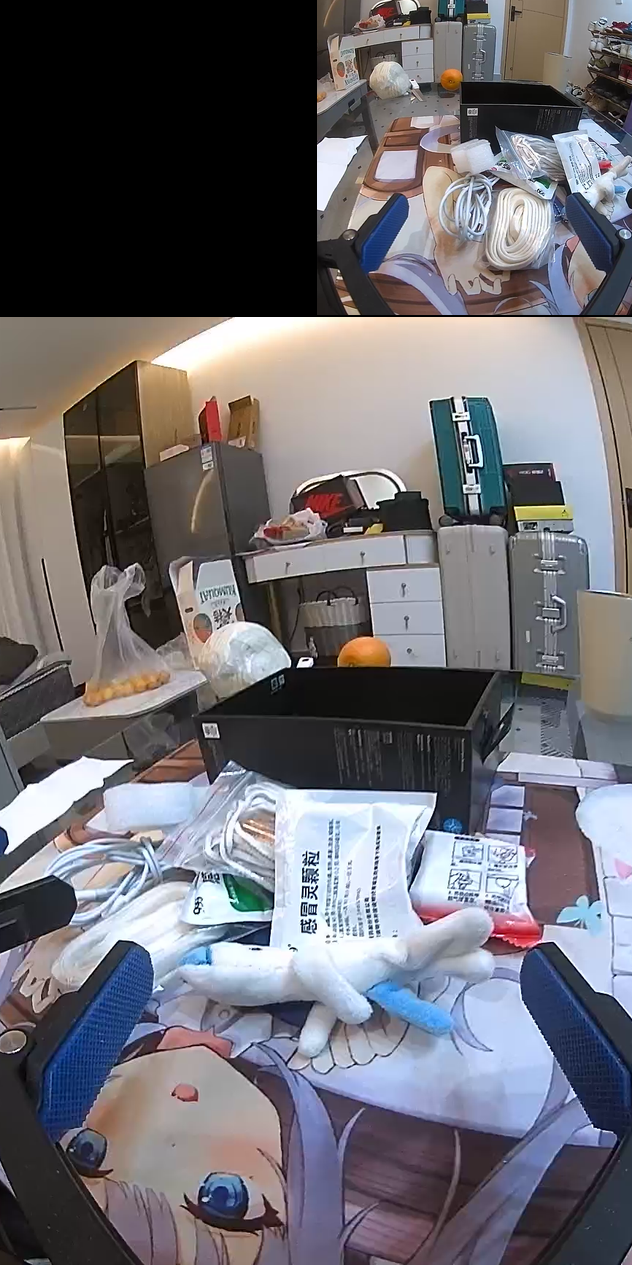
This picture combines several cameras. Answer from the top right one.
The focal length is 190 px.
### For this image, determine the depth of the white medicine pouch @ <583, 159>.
approx. 20.8 cm

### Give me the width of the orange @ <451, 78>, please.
approx. 6.3 cm

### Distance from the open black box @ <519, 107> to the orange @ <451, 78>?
approx. 31.7 cm

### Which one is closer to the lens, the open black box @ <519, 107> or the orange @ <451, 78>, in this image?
the open black box

